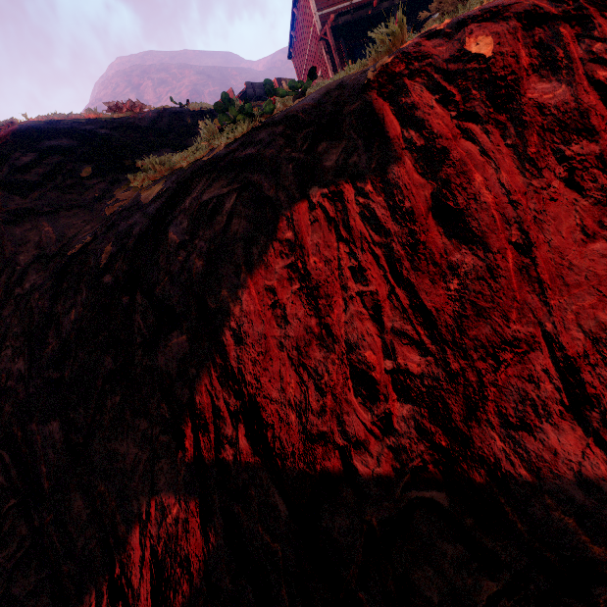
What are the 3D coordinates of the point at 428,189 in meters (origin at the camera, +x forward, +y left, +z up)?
(2.12, -0.84, 0.77)

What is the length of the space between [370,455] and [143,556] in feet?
7.06

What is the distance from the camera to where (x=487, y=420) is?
1752 mm

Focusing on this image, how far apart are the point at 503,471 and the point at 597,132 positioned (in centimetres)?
195

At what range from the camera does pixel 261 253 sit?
2.62m

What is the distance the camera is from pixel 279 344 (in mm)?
2368

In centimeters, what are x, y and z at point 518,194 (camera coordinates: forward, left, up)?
(189, -129, 65)

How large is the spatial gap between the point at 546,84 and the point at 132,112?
11.7 meters

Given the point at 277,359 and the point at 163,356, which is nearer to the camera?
the point at 277,359

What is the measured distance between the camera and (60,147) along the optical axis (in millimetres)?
6546

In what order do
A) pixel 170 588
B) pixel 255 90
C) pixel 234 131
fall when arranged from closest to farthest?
pixel 170 588 → pixel 234 131 → pixel 255 90

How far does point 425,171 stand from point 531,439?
68.7 inches

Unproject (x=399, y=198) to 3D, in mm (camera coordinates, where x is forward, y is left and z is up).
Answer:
(2177, -664, 724)

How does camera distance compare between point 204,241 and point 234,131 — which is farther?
point 234,131

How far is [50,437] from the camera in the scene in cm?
320

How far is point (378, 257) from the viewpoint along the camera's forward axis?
7.14 feet

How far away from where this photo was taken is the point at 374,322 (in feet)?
6.91

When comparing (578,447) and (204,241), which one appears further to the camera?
(204,241)

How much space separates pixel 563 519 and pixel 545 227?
153cm

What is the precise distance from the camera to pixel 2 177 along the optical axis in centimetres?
545

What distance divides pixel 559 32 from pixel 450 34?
2.56 ft

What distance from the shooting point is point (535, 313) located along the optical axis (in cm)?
178

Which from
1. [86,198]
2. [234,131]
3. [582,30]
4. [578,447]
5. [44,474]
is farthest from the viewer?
[86,198]
